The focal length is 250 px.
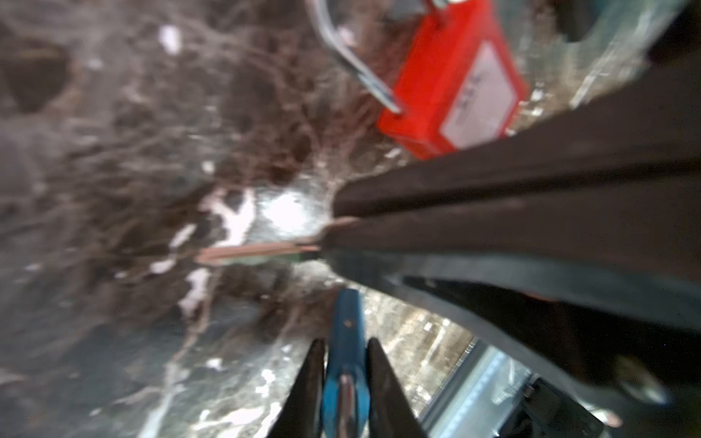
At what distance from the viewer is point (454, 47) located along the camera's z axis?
0.068m

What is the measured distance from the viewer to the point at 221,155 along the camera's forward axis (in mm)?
63

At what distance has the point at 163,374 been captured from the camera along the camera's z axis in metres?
0.075

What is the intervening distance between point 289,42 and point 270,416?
0.136 metres

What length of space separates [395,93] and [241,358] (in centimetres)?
10.2

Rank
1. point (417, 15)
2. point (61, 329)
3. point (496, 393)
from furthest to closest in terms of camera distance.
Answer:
1. point (496, 393)
2. point (417, 15)
3. point (61, 329)

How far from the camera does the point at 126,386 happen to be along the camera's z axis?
0.071 m

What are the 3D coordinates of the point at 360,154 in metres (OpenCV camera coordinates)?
(0.006, -0.019, 0.086)

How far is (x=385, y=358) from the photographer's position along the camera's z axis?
0.080 meters

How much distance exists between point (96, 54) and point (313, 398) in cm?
8.6

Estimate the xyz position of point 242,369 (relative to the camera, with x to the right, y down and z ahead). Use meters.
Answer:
(-0.037, 0.055, 0.092)

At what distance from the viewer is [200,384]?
0.274 feet

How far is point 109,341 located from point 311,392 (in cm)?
5.4

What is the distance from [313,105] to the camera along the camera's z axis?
0.071m

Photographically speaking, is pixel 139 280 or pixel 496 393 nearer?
pixel 139 280

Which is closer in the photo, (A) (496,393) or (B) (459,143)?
(B) (459,143)

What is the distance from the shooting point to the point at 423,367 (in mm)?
188

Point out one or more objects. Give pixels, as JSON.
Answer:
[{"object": "key", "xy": [258, 250]}]
